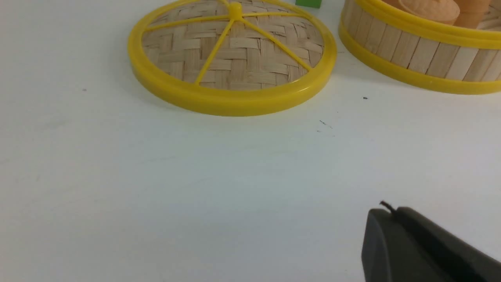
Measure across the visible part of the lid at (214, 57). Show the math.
Actual size ≈ 20.2 cm
Edges: (130, 57), (334, 57)
Size in the image = 334 - 130 = 204 px
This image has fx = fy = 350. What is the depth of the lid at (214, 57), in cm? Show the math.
Distance = focal length · actual size / size in the image = 350 · 20.2 / 204 = 34.7 cm
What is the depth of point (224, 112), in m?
0.309
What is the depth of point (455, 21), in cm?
38.2
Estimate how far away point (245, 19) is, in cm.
36.7
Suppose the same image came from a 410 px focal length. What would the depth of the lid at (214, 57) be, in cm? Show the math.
Distance = focal length · actual size / size in the image = 410 · 20.2 / 204 = 40.6 cm
